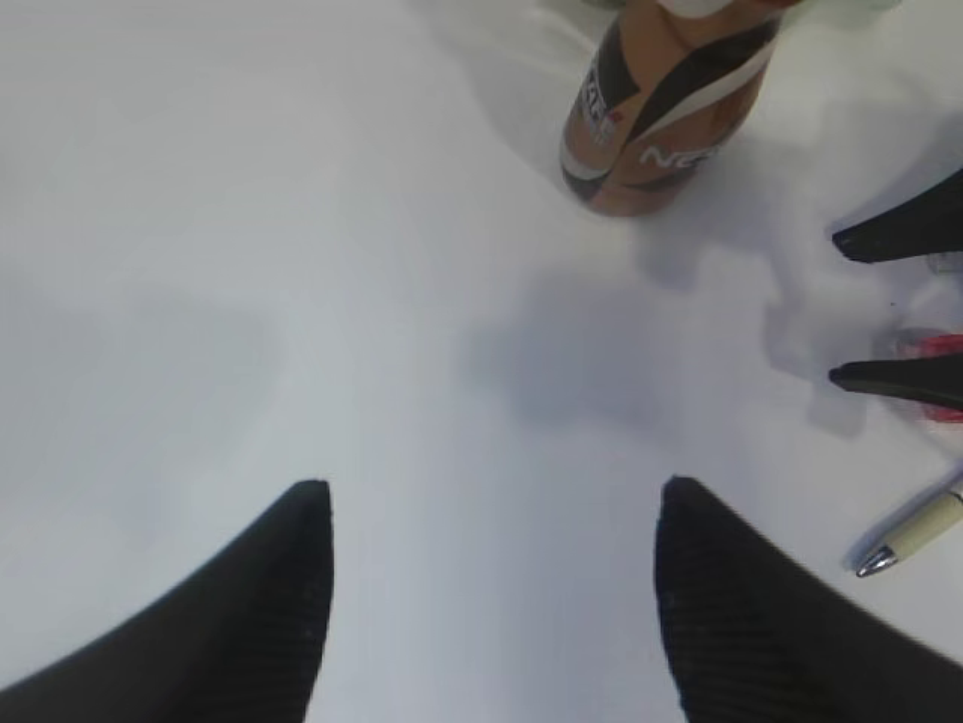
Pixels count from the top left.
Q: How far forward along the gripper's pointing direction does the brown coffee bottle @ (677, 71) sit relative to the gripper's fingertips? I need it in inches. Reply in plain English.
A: The forward distance from the fingertips along the gripper's axis to the brown coffee bottle @ (677, 71) is 5.7 in.
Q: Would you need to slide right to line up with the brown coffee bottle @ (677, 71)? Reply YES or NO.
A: YES.
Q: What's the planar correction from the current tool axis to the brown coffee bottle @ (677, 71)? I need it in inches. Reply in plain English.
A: In the gripper frame, pointing the fingers straight at the brown coffee bottle @ (677, 71) calls for a shift of 2.3 in right and 2.6 in up.
